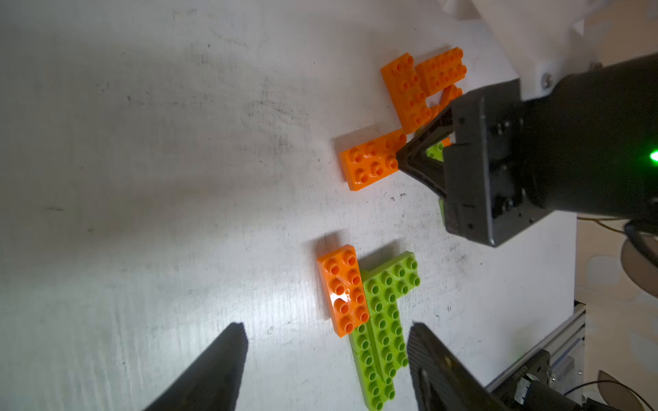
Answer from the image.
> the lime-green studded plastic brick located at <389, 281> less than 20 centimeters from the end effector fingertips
Yes.
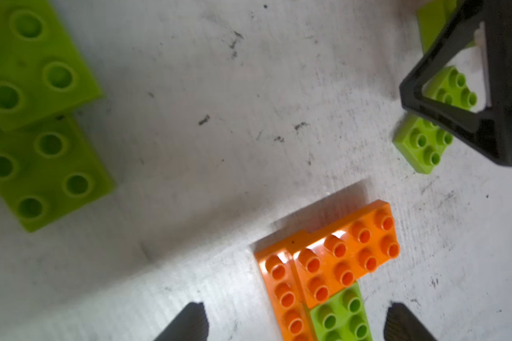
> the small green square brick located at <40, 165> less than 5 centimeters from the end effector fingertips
No.
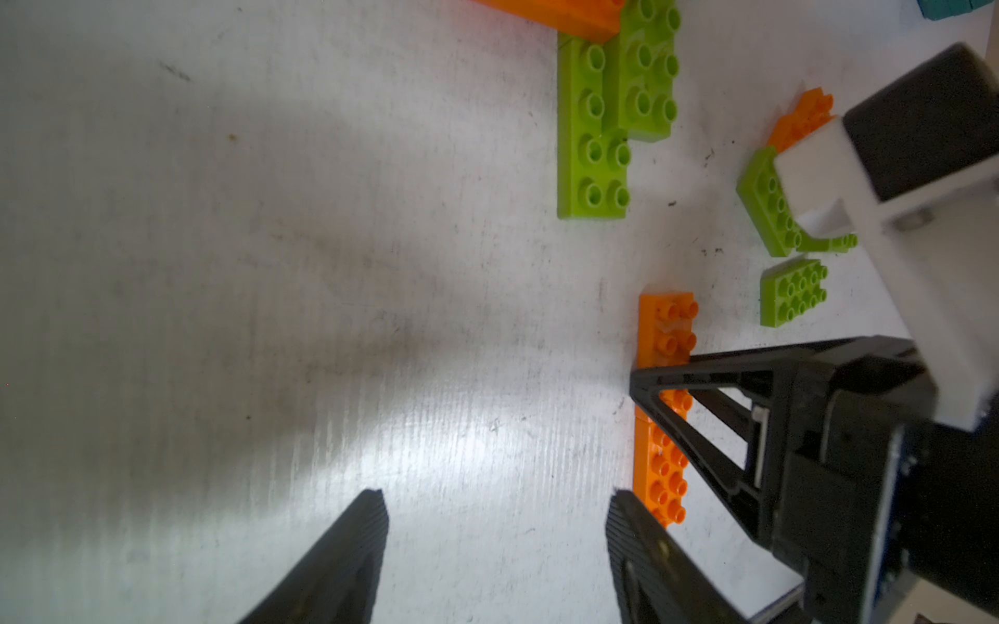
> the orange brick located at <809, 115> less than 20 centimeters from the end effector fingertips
No.
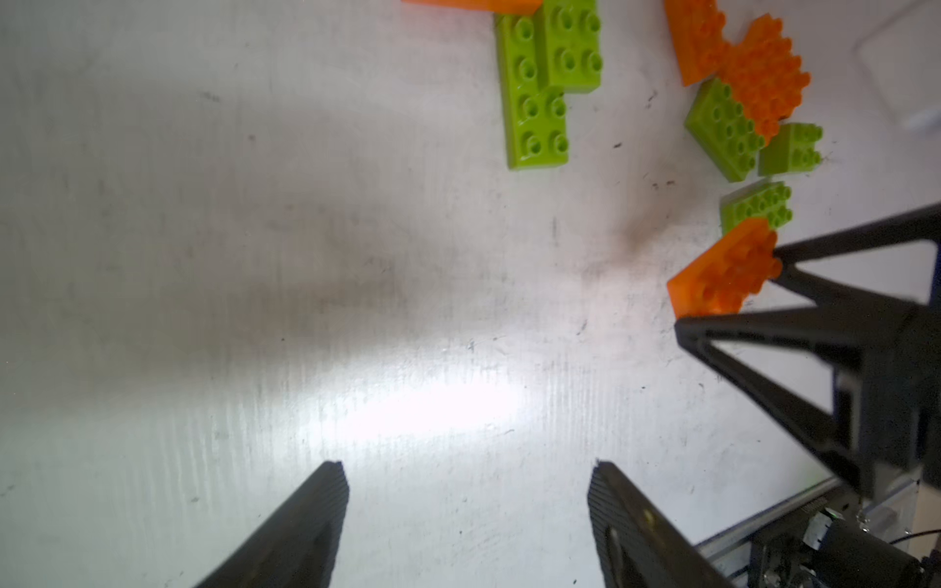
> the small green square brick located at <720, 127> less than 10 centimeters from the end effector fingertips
No.
